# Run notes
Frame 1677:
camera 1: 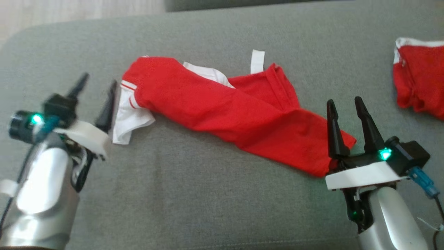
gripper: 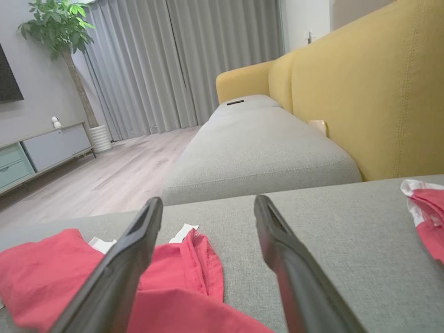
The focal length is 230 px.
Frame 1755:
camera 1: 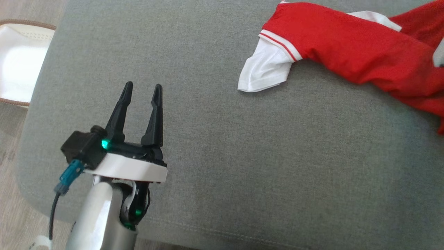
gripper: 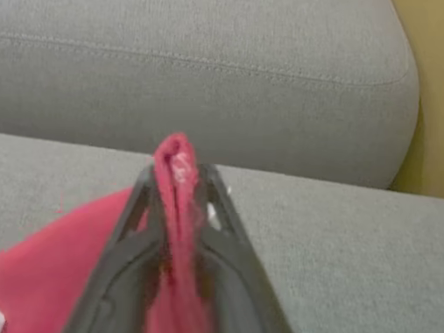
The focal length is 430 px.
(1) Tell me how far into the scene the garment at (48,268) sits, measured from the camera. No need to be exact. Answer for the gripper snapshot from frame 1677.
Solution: Approximately 0.2 meters.
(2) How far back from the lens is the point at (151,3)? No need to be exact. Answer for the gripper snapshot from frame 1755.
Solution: Maybe 0.4 meters.
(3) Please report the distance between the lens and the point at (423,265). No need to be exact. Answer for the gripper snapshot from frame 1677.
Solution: Roughly 0.2 meters.
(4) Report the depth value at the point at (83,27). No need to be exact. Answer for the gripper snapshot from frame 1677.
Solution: Around 2.9 meters.
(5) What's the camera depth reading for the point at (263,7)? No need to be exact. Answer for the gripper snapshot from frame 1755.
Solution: Roughly 0.4 meters from the viewpoint.
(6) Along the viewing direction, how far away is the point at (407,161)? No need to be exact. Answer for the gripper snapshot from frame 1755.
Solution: 0.5 meters from the camera.
